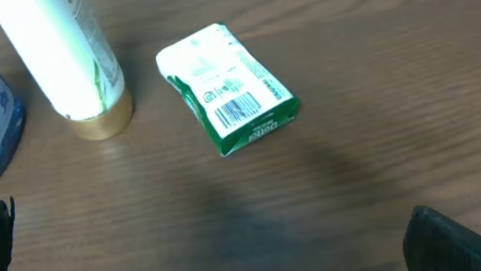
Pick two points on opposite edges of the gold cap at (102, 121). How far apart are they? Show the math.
Actual span: about 4.0 cm
Opposite edges: (78, 136), (131, 104)
Span in pixels = sqrt((131 - 78)^2 + (136 - 104)^2) = 62 px
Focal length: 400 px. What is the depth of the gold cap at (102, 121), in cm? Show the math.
Distance from the camera = focal length * actual span / span in pixels = 400 * 4.0 / 62 = 25.8 cm
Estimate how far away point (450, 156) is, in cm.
22.7
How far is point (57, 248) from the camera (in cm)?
22.3
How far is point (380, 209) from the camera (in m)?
0.21
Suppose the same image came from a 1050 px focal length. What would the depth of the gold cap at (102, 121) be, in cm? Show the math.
Distance from the camera = focal length * actual span / span in pixels = 1050 * 4.0 / 62 = 67.7 cm
